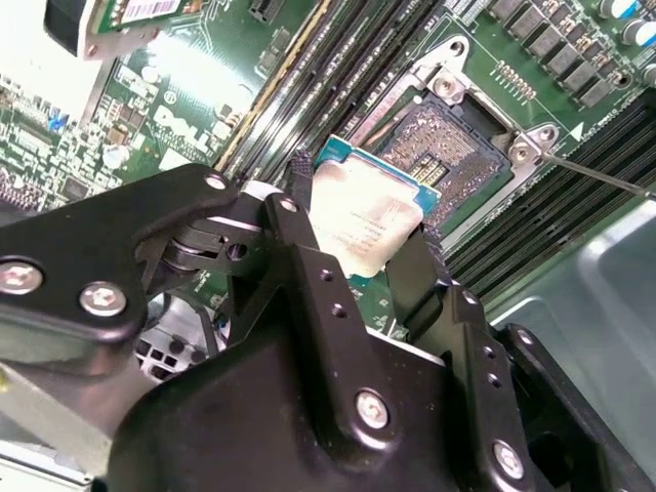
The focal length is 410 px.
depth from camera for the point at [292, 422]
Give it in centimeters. Roughly 6.2 cm
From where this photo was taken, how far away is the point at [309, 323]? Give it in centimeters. Roughly 7.3 cm
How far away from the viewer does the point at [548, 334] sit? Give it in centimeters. Roughly 19.8 cm
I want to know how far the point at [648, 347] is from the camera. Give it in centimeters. Roughly 15.9 cm
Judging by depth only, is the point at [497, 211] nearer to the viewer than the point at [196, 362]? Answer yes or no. Yes
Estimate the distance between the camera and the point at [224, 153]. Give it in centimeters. Roughly 18.5 cm
